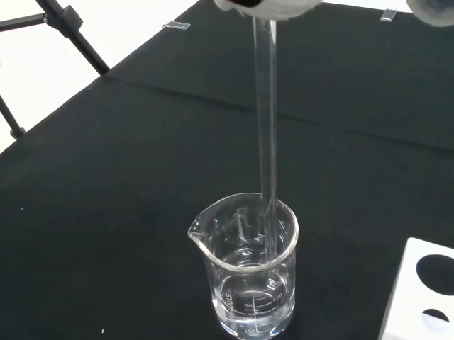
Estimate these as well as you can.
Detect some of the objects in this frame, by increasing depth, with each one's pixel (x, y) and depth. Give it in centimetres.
white rack with holes: [421, 307], 25.2 cm
glass beaker: [253, 297], 30.1 cm
black metal tripod: [66, 20], 65.8 cm

